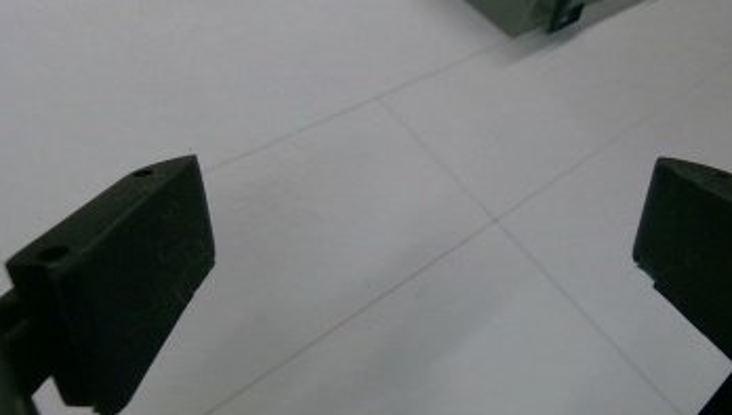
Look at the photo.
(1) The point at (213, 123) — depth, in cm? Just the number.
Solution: 23.1
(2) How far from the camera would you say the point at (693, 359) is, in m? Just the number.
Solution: 0.181
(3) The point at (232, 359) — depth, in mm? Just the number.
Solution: 168
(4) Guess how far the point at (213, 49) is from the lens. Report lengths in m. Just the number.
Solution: 0.261
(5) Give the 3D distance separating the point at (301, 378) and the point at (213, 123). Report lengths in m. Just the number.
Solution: 0.132
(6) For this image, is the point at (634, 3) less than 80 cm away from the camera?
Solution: yes
